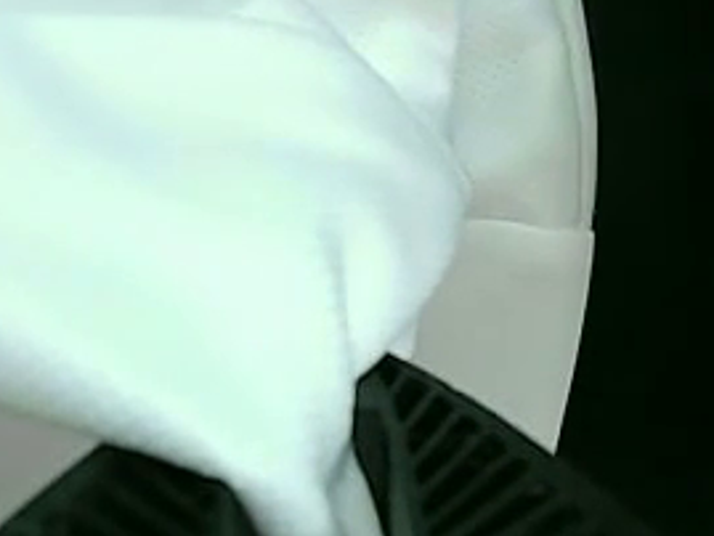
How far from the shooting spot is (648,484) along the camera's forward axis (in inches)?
8.00

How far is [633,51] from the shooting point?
19.6 cm

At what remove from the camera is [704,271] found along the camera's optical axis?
0.201 metres

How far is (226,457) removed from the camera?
11.3 centimetres

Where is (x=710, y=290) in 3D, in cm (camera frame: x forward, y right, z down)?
(20.1, 5.9, 0.4)

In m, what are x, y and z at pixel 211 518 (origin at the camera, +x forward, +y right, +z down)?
(0.107, -0.013, 0.022)

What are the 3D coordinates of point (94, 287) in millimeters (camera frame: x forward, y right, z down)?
(121, -26, 2)

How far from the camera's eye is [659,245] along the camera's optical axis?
0.200 m

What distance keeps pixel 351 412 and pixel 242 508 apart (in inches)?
0.64

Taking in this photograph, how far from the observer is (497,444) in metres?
0.112

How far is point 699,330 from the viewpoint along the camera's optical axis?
20.1 centimetres

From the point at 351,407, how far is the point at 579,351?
85 millimetres

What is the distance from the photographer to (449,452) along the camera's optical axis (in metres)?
0.111

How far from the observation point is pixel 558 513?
0.334ft
